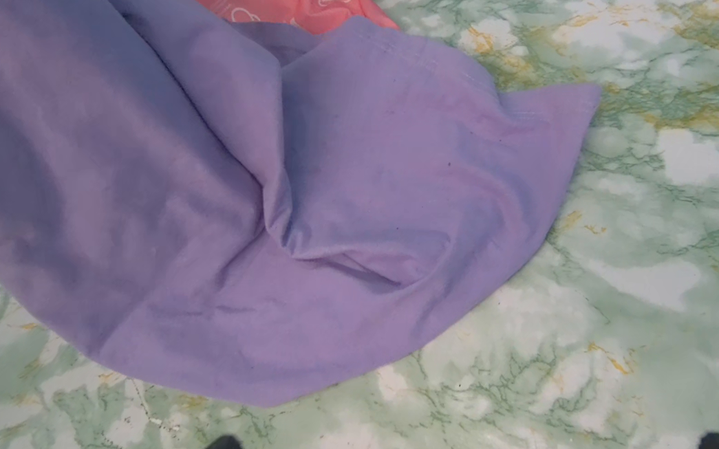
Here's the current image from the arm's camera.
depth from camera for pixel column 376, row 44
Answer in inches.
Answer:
It's 14.2 in away.
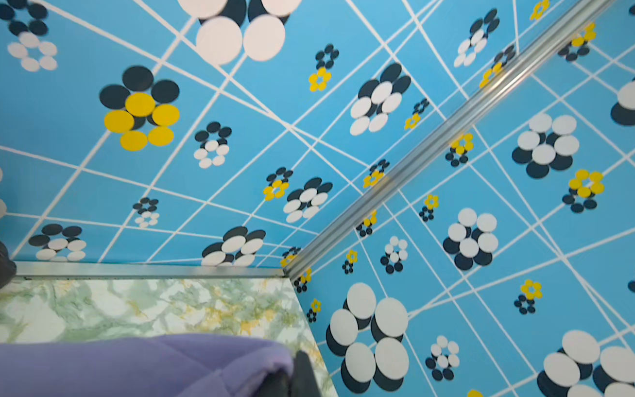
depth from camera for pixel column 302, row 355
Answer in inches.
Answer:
It's 3.6 in away.
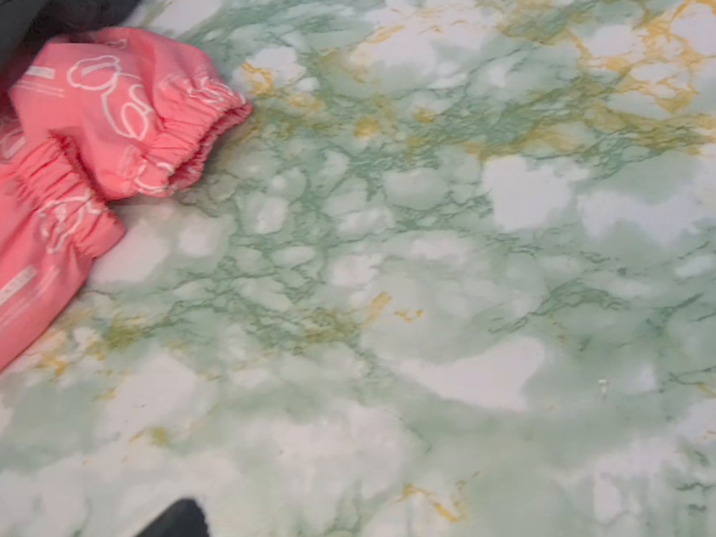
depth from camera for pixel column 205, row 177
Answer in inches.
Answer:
It's 13.7 in away.
